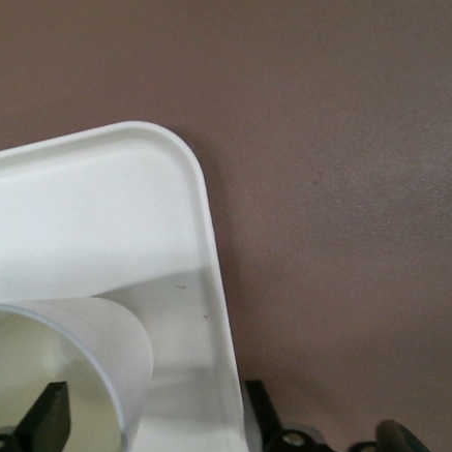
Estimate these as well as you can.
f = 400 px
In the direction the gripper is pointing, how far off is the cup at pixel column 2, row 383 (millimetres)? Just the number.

8

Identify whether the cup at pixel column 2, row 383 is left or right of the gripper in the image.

left

